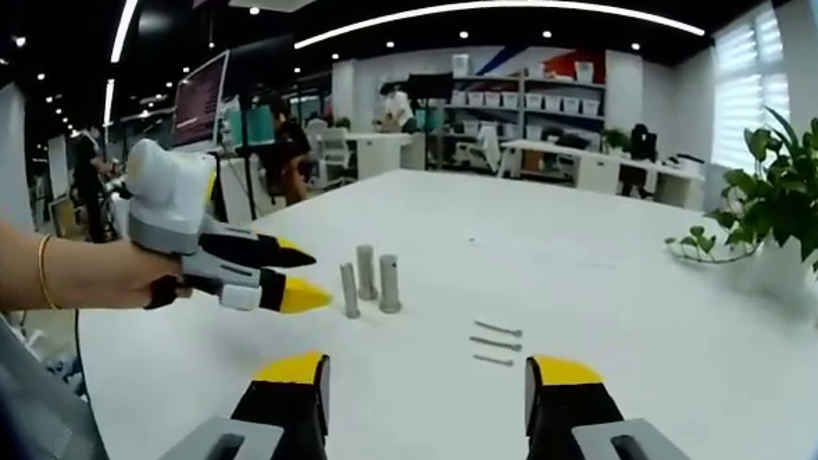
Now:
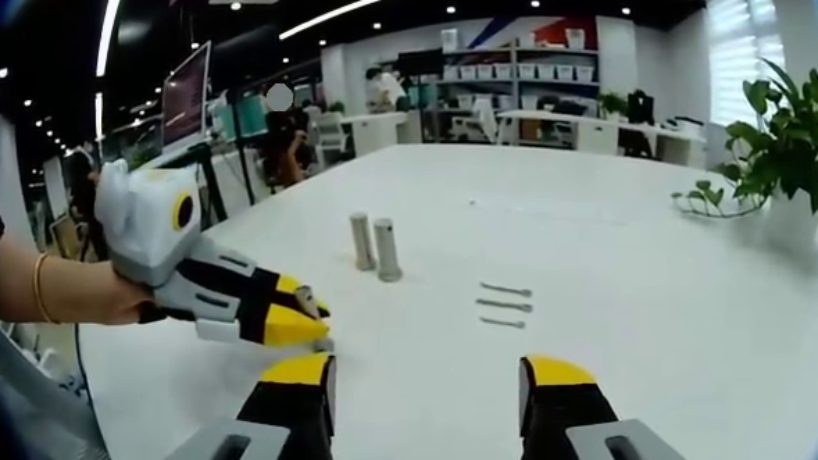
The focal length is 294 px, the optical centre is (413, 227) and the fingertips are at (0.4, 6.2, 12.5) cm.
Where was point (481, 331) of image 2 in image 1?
[473, 368]
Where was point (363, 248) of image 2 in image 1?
[366, 279]
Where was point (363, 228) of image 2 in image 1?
[368, 261]
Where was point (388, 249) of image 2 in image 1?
[390, 283]
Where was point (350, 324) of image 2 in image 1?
[348, 350]
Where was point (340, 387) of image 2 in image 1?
[334, 393]
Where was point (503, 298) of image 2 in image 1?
[495, 337]
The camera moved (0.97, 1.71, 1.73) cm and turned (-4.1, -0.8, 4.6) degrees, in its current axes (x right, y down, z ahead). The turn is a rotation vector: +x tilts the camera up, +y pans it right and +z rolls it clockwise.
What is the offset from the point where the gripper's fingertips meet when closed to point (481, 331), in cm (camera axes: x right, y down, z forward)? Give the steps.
Match in image 1: (473, 368)
Lens distortion: small
Corrected for the turn = (473, 368) rotated by (4.1, 0.8, -4.6) degrees = (485, 338)
Parallax in y = 338 - 331 = 7 px, too small to triangulate
Depth ≈ 23.0 cm
Right of the camera ≈ 5.7 cm
Down from the camera ≈ 8.6 cm
From the fingertips = (right, down, depth) - fingertips = (5.7, 8.6, 23.0) - (0.4, 6.2, 12.5) = (5.3, 2.4, 10.5) cm
Between the fingers? no
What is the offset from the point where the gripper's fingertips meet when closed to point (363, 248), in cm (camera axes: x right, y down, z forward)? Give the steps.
Match in image 1: (366, 279)
Lens distortion: too large to triangulate
Depth ≈ 32.5 cm
Right of the camera = (x - centre x) * depth / focal length = (363 - 413) * 32.5 / 294 = -5.5 cm
Down from the camera = (y - centre y) * depth / focal length = (248 - 227) * 32.5 / 294 = 2.3 cm
From the fingertips = (right, down, depth) - fingertips = (-5.5, 2.3, 32.5) - (0.4, 6.2, 12.5) = (-5.9, -3.9, 20.0) cm
Between the fingers? no
